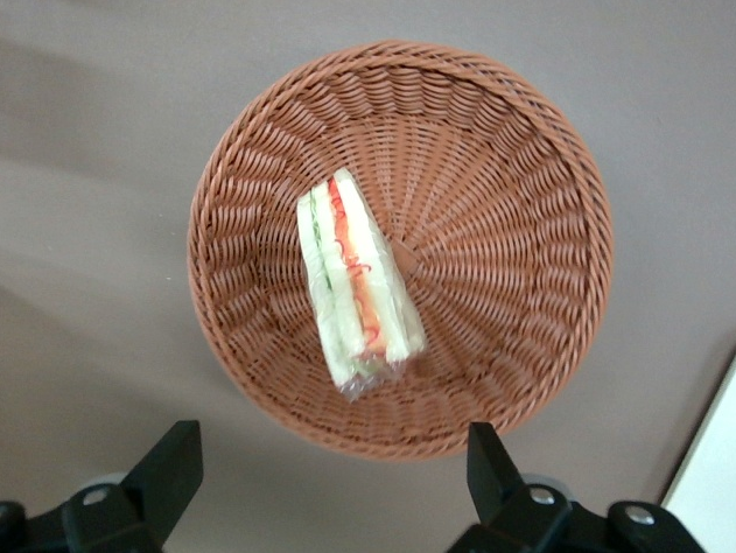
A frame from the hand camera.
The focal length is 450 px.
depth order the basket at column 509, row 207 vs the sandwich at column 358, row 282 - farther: the basket
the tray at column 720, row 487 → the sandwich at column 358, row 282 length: 378 mm
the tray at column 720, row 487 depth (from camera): 387 mm
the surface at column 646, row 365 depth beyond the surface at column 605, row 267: 72 mm
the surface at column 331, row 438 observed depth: 343 mm
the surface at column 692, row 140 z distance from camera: 335 mm
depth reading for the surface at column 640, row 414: 381 mm
